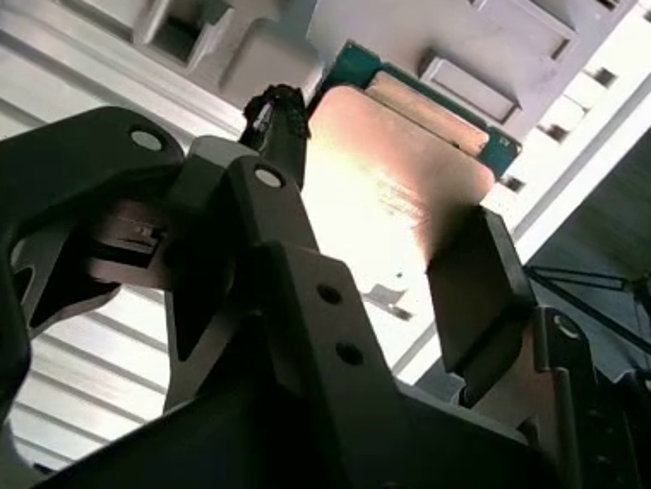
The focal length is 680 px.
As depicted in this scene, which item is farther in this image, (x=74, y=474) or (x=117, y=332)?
(x=117, y=332)

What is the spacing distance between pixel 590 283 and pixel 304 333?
1354 mm

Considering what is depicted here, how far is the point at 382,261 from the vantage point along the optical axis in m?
0.164

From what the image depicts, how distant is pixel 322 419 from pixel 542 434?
0.129ft

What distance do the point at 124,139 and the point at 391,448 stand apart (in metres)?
0.063

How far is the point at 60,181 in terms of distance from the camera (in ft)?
0.299

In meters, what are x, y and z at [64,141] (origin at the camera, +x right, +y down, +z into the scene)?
(-0.038, -0.015, 0.098)

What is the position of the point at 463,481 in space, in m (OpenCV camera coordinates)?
(0.017, 0.029, 0.082)

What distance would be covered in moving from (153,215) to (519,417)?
65 mm

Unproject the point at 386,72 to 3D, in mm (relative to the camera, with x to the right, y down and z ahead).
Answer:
(13, -36, 140)

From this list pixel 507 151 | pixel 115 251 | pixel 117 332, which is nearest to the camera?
pixel 115 251

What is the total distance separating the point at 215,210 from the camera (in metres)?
0.110

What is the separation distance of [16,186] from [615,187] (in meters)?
1.384

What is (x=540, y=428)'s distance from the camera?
9.7cm

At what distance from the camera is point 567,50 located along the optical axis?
0.347m

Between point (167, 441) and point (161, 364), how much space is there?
1.488ft

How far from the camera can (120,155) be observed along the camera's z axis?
101mm

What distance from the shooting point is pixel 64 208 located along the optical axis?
8.9 centimetres

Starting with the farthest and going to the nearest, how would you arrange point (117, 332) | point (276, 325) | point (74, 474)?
point (117, 332), point (276, 325), point (74, 474)

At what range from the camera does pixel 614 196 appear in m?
1.336

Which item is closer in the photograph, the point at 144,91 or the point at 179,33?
the point at 179,33

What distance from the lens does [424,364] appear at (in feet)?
1.604

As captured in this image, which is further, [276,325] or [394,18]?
[394,18]
